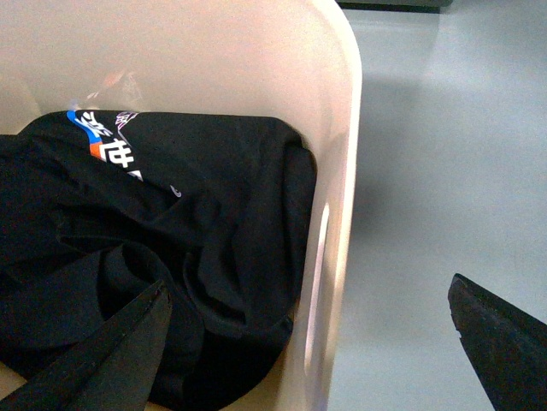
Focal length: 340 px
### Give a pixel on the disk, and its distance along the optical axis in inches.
I don't see any disk in this image.

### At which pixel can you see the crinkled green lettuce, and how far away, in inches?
This image doesn't seem to have a crinkled green lettuce in it.

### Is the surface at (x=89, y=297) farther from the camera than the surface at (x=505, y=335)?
yes

